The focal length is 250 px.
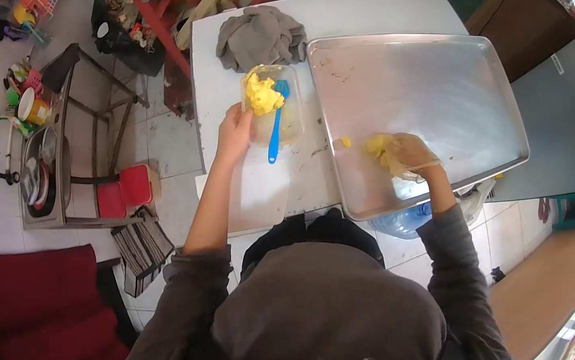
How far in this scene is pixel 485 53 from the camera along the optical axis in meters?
0.487

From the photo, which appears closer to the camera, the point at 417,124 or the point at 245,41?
the point at 245,41

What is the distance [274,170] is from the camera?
18.89 inches

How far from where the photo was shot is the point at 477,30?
771 millimetres

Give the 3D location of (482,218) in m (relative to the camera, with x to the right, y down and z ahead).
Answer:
(1.266, 0.304, 1.239)

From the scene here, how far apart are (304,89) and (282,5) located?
243mm

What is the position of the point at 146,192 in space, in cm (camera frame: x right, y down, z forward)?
(-74.4, 8.4, 115.3)

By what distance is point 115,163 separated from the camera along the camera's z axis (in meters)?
1.336

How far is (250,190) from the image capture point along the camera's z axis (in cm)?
47.7

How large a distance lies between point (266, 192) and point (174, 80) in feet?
3.536

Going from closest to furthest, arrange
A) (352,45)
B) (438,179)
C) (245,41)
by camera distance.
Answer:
(438,179)
(245,41)
(352,45)

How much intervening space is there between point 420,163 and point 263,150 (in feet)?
0.959

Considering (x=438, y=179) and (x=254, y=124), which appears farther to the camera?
(x=254, y=124)

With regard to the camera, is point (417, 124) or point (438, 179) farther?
point (417, 124)

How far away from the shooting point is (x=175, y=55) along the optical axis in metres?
0.739

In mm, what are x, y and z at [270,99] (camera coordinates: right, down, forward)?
(-32, -146, 435)

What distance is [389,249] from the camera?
1.280m

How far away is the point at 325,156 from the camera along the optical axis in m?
0.484

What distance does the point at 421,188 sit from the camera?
469mm

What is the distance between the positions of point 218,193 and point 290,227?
0.884m

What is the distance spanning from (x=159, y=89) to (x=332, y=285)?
1.562 metres

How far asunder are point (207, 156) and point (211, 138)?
3.7 cm

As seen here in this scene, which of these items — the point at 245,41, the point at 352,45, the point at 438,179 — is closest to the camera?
the point at 438,179
